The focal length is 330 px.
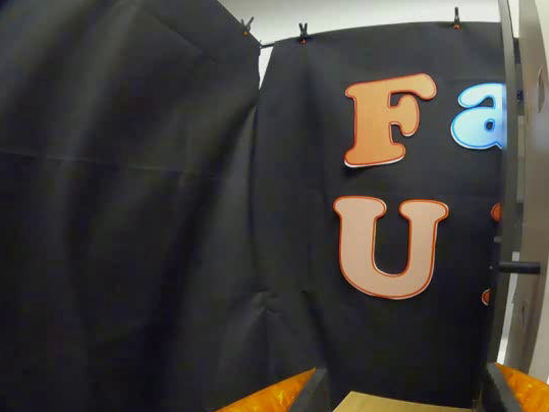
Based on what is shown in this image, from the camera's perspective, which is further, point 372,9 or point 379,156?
point 372,9

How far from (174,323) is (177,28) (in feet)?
2.77

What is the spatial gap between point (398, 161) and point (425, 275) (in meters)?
0.37

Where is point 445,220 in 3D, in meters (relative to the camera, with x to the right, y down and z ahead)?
(0.435, 0.042, 0.750)

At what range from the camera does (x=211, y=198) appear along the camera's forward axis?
35.25 inches

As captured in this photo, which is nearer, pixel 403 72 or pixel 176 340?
pixel 176 340

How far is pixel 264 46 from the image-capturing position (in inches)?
48.69

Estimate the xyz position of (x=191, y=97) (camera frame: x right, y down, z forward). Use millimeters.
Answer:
(-250, -325, 839)

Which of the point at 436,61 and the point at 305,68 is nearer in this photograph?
the point at 436,61

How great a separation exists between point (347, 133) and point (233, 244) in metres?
0.50

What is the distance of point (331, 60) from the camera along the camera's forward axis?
107.8 centimetres

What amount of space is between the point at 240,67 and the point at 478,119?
0.77m

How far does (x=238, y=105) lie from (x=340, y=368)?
38.96 inches

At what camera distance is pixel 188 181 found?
2.713ft

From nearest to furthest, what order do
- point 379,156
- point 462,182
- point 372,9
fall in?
point 462,182
point 379,156
point 372,9

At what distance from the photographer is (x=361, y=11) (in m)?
1.13

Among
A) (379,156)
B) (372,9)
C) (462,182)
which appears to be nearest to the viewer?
(462,182)

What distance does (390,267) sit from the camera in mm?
835

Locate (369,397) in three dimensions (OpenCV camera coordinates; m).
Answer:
(0.233, 0.668, 0.817)

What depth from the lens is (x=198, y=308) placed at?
0.81 meters

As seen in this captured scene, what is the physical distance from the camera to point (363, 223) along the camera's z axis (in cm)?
88.7

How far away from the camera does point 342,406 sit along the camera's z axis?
772 millimetres

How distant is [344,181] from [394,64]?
19.16 inches
